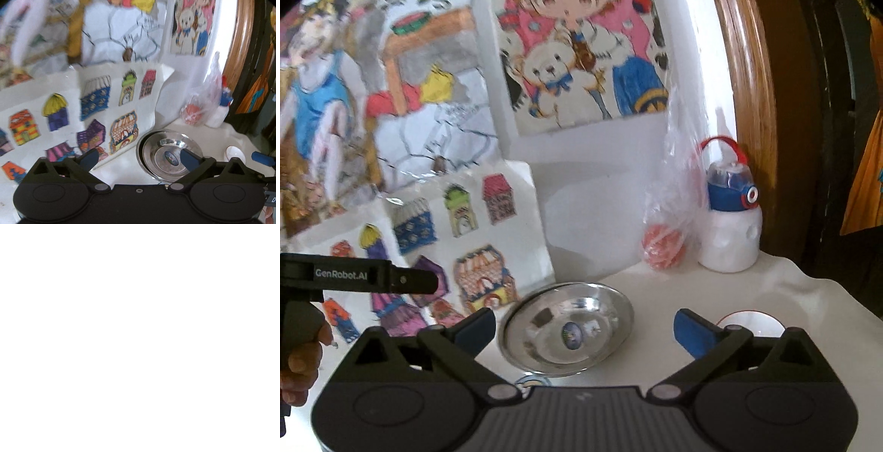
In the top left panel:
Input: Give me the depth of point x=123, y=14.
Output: It's roughly 13.0 cm from the lens.
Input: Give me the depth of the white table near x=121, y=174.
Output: It's roughly 27.4 cm from the lens.
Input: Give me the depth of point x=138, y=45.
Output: It's roughly 18.1 cm from the lens.
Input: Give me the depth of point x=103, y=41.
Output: It's roughly 13.9 cm from the lens.
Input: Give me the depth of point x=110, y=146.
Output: It's roughly 26.9 cm from the lens.
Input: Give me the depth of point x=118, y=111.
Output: It's roughly 23.4 cm from the lens.
